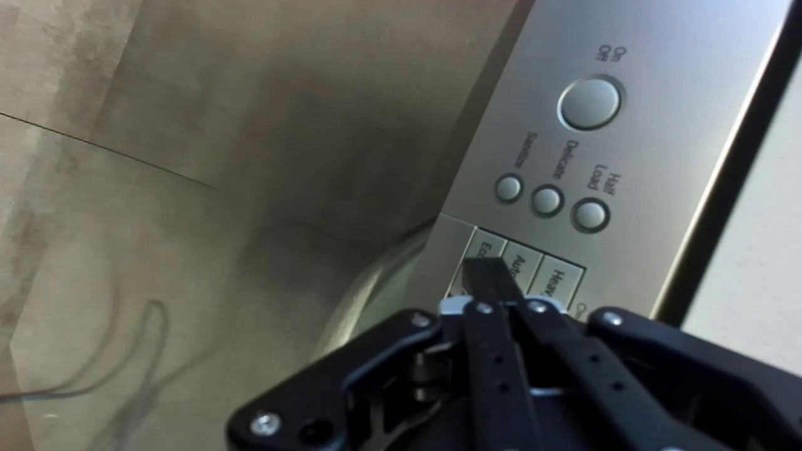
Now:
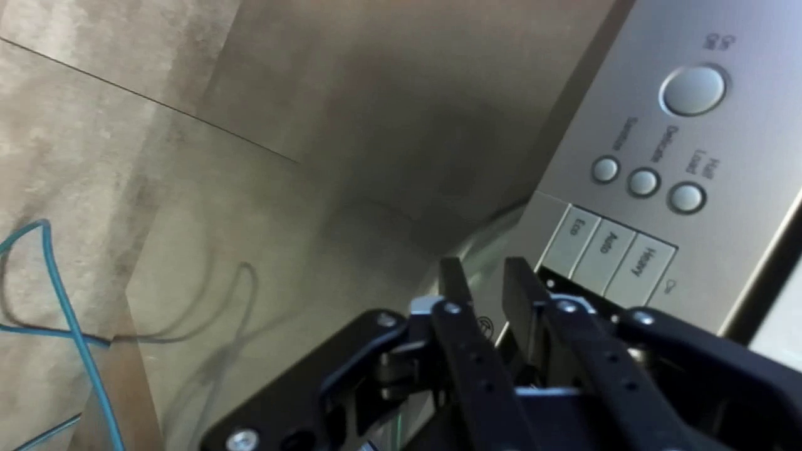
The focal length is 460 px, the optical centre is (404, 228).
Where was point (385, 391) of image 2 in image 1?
on the gripper
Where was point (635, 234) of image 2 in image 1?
[542, 256]
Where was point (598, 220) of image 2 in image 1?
[504, 243]
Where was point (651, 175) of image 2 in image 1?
[555, 193]
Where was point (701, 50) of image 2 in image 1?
[594, 62]
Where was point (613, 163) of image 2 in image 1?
[515, 181]
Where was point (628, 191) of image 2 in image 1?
[532, 210]
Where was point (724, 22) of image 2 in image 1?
[616, 32]
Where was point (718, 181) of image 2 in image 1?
[620, 197]
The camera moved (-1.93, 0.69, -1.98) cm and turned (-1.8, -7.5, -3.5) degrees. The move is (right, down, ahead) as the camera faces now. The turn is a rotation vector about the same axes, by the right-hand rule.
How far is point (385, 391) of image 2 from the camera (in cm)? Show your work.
Match in image 1: it moves with the camera, so can't triangulate
Estimated depth ≈ 12.1 cm
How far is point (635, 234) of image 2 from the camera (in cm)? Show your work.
Match in image 1: (542, 256)
Lens distortion: small
Without the rotation = (542, 256) rotated by (1.8, 7.5, 3.5) degrees = (609, 253)
Shift in x = 609 − 635 = -26 px
Pixels from centre = 609 − 404 = 205 px
Depth = (focal length × move right − pixels from centre × move ahead) / shift = (460 × (-1.93) − 205 × (-1.98)) / (-26) = (-887.8 − (-405.9)) / (-26) = -481.9 / (-26) = 18.5 cm
